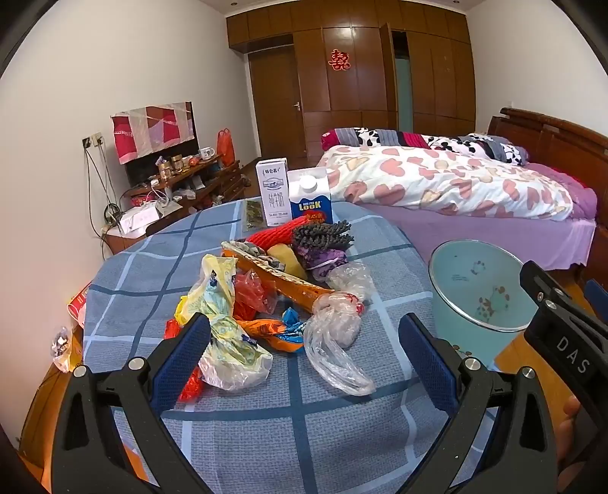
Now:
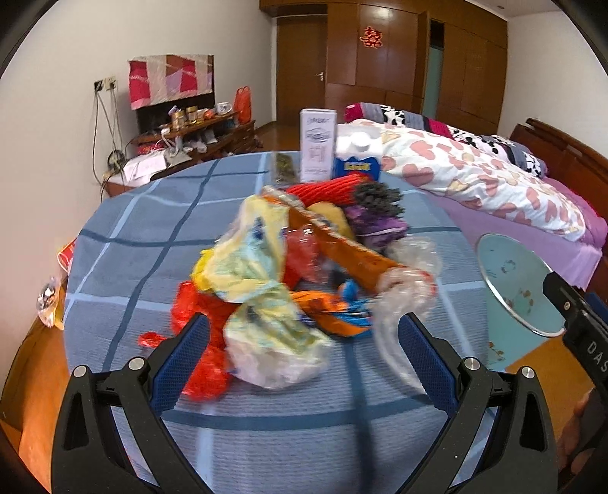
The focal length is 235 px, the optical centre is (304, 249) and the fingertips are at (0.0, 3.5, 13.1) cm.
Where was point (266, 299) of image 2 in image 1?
[219, 327]
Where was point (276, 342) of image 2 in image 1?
[228, 356]
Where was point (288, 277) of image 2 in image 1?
[245, 311]
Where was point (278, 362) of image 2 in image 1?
[232, 371]
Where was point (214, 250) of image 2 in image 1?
[188, 296]
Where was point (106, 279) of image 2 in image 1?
[115, 324]
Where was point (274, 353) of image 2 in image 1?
[227, 364]
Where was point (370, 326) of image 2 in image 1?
[303, 342]
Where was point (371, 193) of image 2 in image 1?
[306, 234]
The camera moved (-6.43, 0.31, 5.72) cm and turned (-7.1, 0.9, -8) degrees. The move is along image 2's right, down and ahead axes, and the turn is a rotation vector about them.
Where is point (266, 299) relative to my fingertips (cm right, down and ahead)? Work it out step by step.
In image 1: (219, 327)
Lens distortion: too large to triangulate
Depth ≈ 14.4 cm
Right of the camera = (x - centre x) × depth / focal length = (266 - 304) × 14.4 / 235 = -2.3 cm
Down from the camera = (y - centre y) × depth / focal length = (299 - 249) × 14.4 / 235 = 3.1 cm
From the fingertips = (right, down, depth) - fingertips = (-2.3, 3.1, 14.4) - (0.0, 3.5, 13.1) = (-2.3, -0.4, 1.3) cm
Between the fingers? maybe
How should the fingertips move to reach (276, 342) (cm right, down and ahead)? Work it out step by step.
In image 1: (228, 356)
Lens distortion: too large to triangulate
Depth ≈ 13.9 cm
Right of the camera ≈ -1.8 cm
Down from the camera ≈ 5.8 cm
From the fingertips = (right, down, depth) - fingertips = (-1.8, 5.8, 13.9) - (0.0, 3.5, 13.1) = (-1.8, 2.3, 0.8) cm
Between the fingers? no
